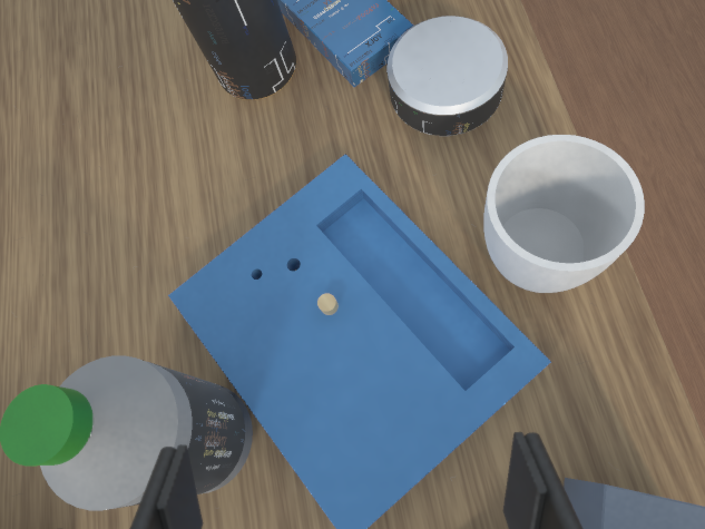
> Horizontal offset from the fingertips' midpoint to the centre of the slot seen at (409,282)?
0.110 metres
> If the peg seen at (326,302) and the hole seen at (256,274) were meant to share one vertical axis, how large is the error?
0.055 metres
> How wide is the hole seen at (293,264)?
0.009 metres
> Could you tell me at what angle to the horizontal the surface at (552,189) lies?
78 deg
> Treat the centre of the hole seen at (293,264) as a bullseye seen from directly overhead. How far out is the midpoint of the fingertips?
0.143 metres
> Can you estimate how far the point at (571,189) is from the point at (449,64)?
0.123 metres
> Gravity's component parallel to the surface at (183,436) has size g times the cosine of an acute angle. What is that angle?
0 deg
